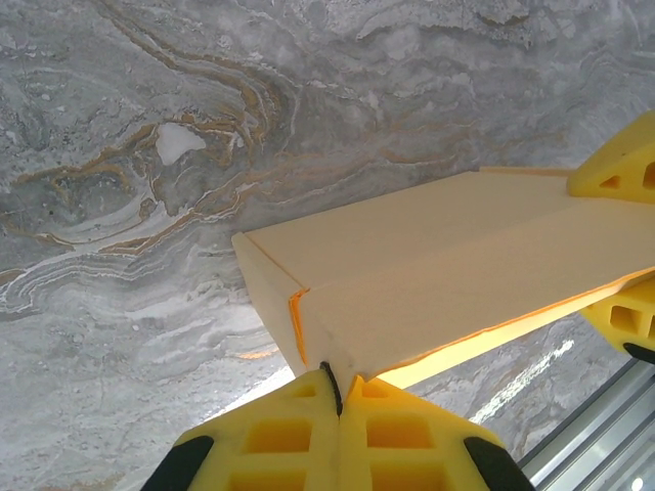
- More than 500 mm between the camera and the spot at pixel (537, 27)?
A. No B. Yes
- A.
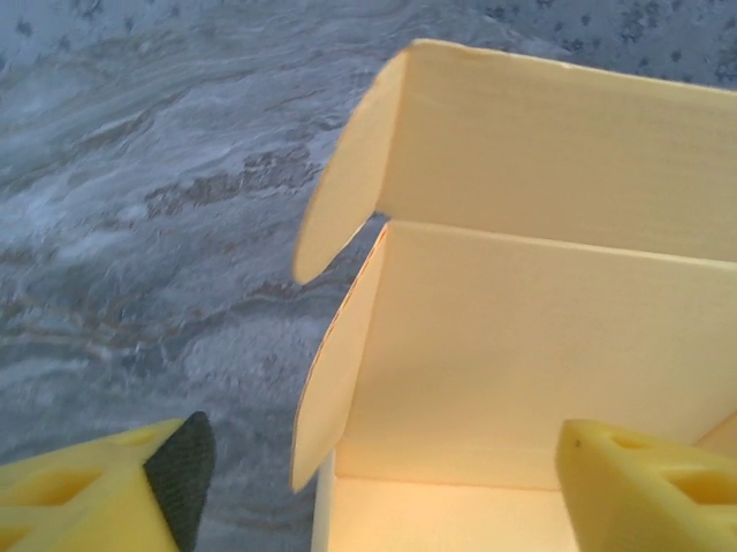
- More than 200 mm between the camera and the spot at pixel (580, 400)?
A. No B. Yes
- A.
